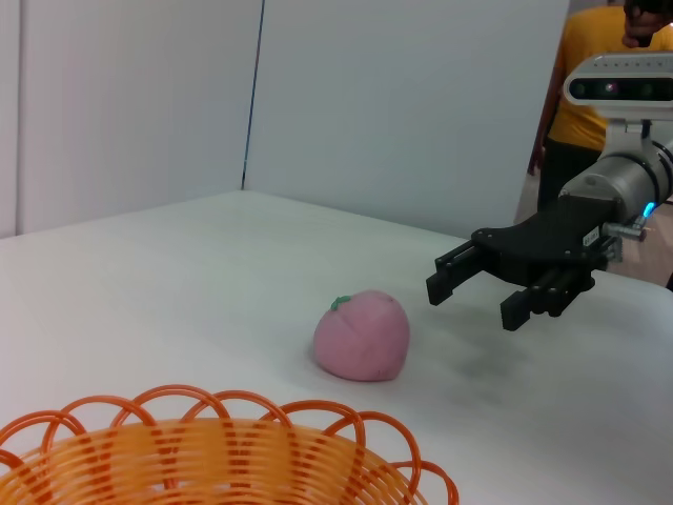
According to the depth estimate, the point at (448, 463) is 0.323 m from the camera.
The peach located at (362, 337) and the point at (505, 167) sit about 0.466 m from each other.
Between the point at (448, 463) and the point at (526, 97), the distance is 0.541 m.
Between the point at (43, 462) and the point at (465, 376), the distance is 0.268 m.
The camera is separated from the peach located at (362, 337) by 0.376 m.
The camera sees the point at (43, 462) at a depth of 0.235 m.
